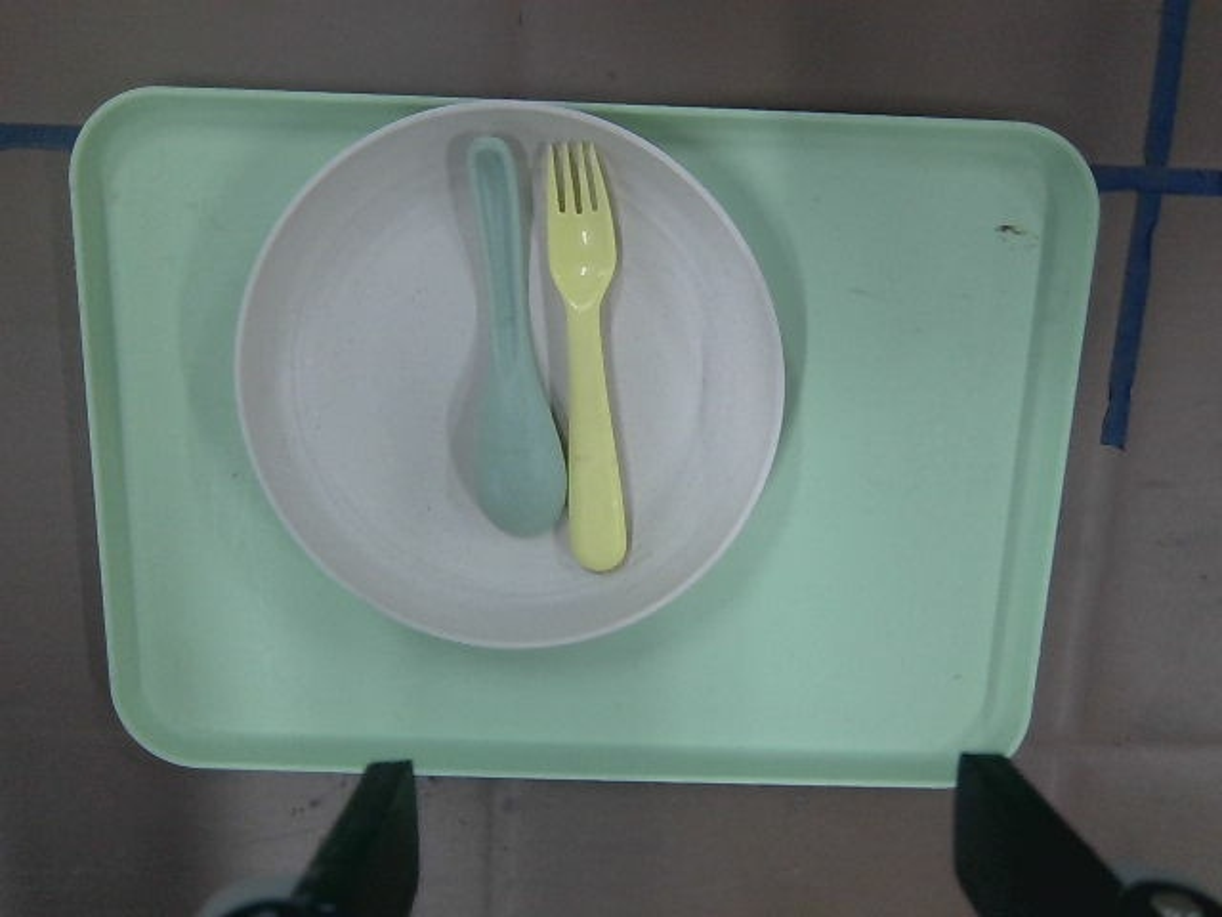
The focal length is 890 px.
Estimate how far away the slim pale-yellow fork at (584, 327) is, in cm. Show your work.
True size ≈ 16.0 cm
Edges: (578, 143), (594, 571)
Apparent size = √((594 − 578)² + (571 − 143)²) = 428 px
Distance = focal length × true size ÷ apparent size = 890 × 16.0 ÷ 428 = 33.3 cm
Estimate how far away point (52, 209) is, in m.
0.328
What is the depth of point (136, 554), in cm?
35.6
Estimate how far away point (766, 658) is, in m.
0.369
